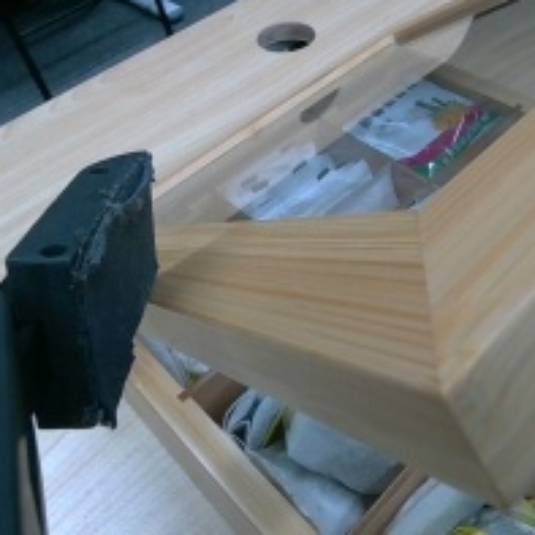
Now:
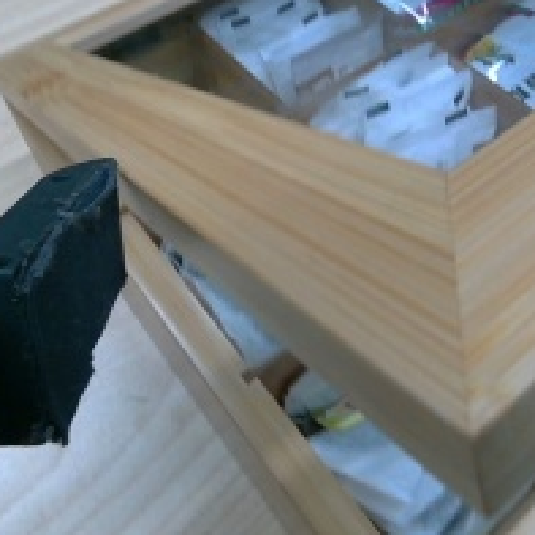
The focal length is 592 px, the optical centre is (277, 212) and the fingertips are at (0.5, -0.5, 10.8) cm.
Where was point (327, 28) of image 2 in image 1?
[339, 181]
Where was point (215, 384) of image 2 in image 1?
out of view
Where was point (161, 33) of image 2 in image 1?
[191, 210]
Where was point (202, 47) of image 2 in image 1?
[227, 216]
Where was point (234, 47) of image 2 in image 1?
[256, 210]
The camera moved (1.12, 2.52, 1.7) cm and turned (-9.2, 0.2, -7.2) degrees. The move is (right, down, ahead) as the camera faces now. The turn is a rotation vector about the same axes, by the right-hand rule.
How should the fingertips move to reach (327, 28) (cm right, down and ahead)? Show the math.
Match in image 1: (339, 181)
Lens distortion: small
Corrected for the turn = (339, 181) rotated by (9.2, -0.2, 7.2) degrees = (348, 92)
Shift in y = 92 - 28 = 64 px
Pixels from centre = 92 - 212 = -120 px
Depth = (focal length * move down - pixels from centre * move ahead) / shift = (592 * 2.52 - (-120) * 1.7) / 64 = (1491.84 - (-204)) / 64 = 1695.84 / 64 = 26.5 cm
Right of the camera = (x - centre x) * depth / focal length = (327 - 277) * 26.5 / 592 = 2.2 cm
Down from the camera = (y - centre y) * depth / focal length = (28 - 212) * 26.5 / 592 = -8.2 cm
Offset = (right, down, depth) - fingertips = (2.2, -8.2, 26.5) - (0.5, -0.5, 10.8) = (1.7, -7.7, 15.7) cm
If I closed now, would that point be between the fingertips? no
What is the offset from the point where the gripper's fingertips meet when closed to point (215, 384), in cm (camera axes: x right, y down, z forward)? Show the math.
Match in image 1: out of view, so can't triangulate
Depth by eye ≈ 15.7 cm
Right of the camera = (x - centre x) * depth / focal length = (215 - 277) * 15.7 / 592 = -1.6 cm
Down from the camera = (y - centre y) * depth / focal length = (384 - 212) * 15.7 / 592 = 4.6 cm
Offset = (right, down, depth) - fingertips = (-1.6, 4.6, 15.7) - (0.5, -0.5, 10.8) = (-2.1, 5.1, 4.9) cm
If I closed now, would that point be between the fingertips? no
